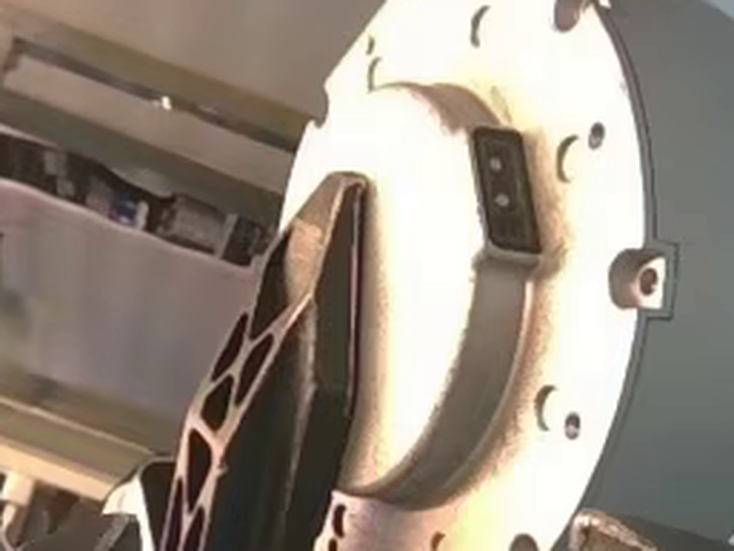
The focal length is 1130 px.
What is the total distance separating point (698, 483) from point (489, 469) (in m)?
0.02

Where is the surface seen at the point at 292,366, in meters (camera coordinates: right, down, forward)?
(-0.009, 0.011, 0.135)

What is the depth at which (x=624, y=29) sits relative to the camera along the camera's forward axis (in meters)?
0.12

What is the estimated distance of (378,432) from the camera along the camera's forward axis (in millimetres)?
130

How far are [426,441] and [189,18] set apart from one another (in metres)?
0.86

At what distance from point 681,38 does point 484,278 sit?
3.0cm

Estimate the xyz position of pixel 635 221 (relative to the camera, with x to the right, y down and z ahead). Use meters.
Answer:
(0.024, -0.005, 0.107)

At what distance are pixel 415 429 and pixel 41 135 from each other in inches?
40.16

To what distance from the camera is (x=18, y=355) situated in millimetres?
996

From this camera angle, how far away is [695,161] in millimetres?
110

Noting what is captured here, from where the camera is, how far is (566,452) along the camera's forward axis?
0.367ft

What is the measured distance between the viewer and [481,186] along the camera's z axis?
118 millimetres

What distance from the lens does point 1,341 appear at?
3.247 feet

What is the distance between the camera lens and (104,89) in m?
1.01

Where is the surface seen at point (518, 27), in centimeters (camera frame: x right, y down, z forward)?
(1.6, -2.6, 12.8)

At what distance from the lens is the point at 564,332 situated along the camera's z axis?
114mm

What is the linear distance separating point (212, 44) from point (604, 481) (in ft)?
2.90
